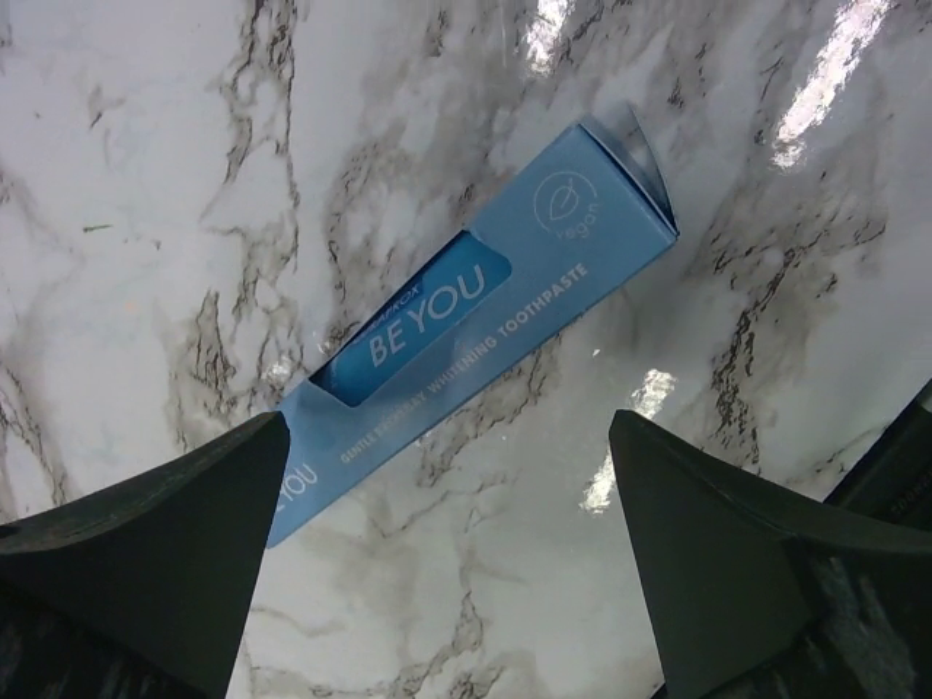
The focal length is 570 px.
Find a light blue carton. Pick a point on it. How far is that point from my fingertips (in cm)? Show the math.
Where the fingertips would meet: pixel (446, 428), depth ≈ 14.9 cm
Light blue carton: pixel (580, 222), depth ≈ 12.1 cm
Ahead = object depth − fingertip depth = 12.1 − 14.9 = -2.8 cm
Right of the fingertips ≈ 2.9 cm
Down from the fingertips ≈ -4.7 cm
Total distance = √(ahead² + right² + down²) = √((-2.8)² + 2.9² + (-4.7)²) = 6.2 cm
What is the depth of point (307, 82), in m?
0.161
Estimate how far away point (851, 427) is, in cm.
16.0
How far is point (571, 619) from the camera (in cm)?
21.7
